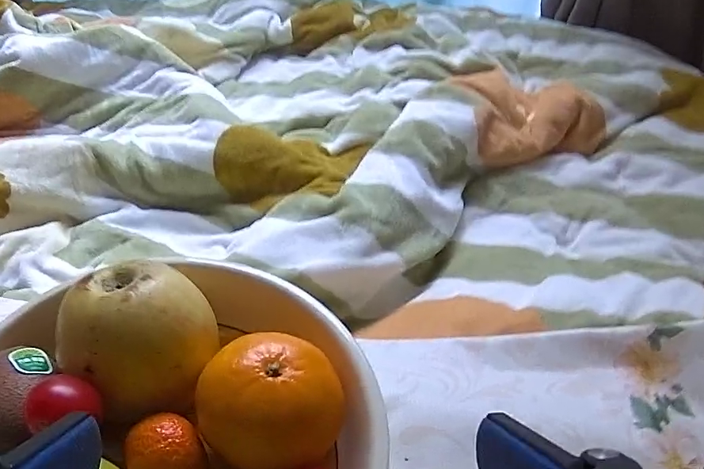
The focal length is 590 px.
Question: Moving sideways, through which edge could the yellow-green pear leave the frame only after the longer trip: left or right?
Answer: right

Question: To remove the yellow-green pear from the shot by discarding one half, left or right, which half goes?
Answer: left

